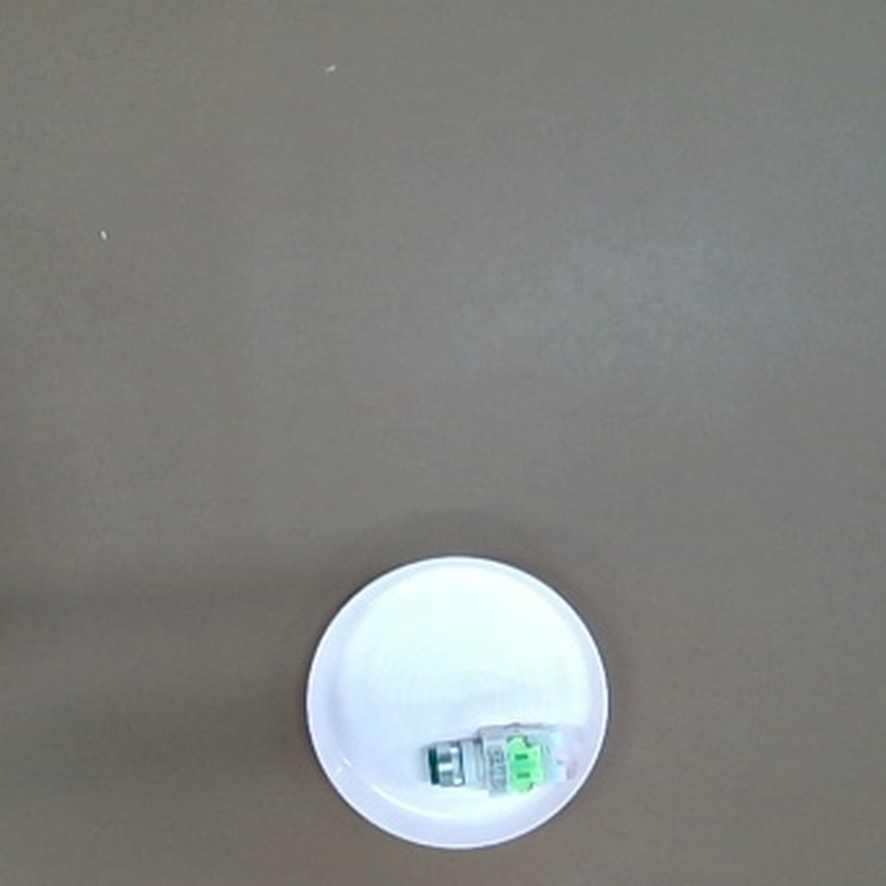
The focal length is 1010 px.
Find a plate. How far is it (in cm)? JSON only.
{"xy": [455, 645], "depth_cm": 62.2}
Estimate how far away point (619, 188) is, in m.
0.590
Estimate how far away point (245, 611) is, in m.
0.631
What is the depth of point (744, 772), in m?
0.635
